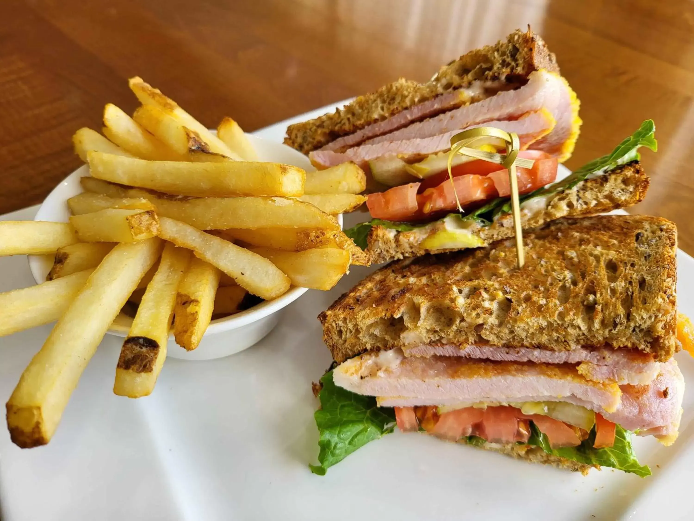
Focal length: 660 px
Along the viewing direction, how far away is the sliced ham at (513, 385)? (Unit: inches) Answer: 9.3 inches
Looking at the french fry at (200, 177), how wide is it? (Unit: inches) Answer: 0.4 inches
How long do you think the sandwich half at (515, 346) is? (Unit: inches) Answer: 5.0 inches
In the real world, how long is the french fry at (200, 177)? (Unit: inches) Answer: 2.8 inches
